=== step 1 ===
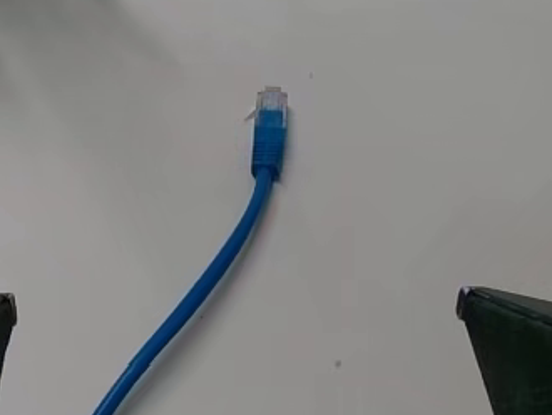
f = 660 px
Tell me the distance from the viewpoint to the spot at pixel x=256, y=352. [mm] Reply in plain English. Maybe 187 mm.
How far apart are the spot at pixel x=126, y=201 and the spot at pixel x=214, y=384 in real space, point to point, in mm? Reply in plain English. roughly 73 mm
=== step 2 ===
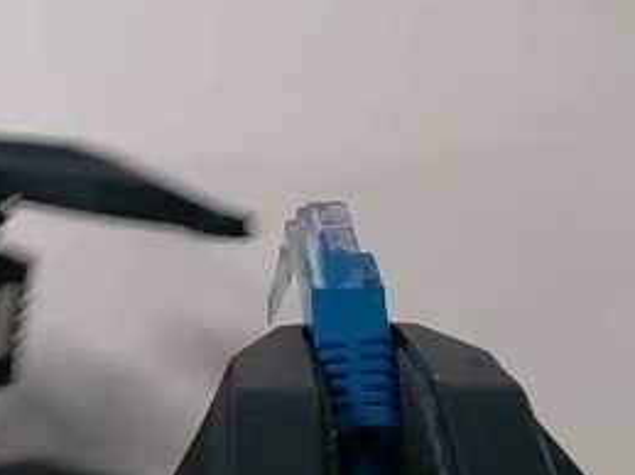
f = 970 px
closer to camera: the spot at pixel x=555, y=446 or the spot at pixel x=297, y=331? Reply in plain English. The spot at pixel x=555, y=446.
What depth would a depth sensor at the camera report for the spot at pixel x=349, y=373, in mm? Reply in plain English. Somewhere near 88 mm.
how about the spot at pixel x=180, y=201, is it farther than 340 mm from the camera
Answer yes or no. no
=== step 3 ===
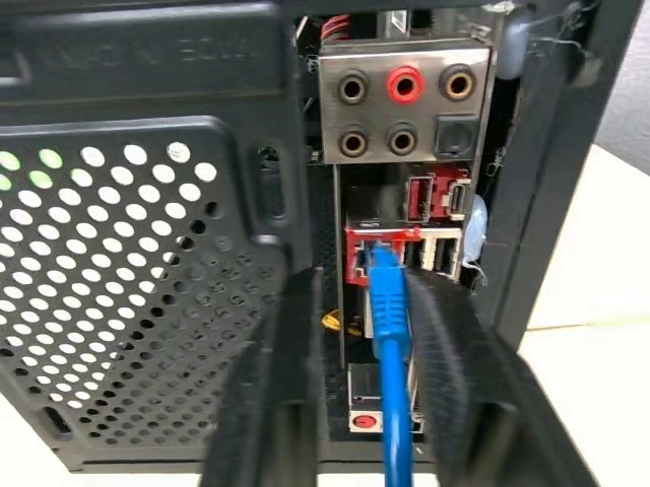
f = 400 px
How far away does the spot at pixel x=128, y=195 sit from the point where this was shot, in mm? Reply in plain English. I'd estimate 105 mm.
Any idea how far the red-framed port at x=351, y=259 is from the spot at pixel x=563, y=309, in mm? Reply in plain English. About 212 mm apart.
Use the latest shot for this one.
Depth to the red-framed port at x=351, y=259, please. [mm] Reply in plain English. Around 120 mm.
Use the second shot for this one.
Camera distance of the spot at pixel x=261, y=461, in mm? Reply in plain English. 69 mm or so.
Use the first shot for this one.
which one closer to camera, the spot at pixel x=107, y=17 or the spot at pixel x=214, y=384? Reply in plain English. The nearer one is the spot at pixel x=214, y=384.
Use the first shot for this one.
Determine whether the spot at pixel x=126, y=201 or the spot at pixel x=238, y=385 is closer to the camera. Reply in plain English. It looks like the spot at pixel x=238, y=385 is nearer.
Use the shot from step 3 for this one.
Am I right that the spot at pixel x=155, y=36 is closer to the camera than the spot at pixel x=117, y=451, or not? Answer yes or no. yes
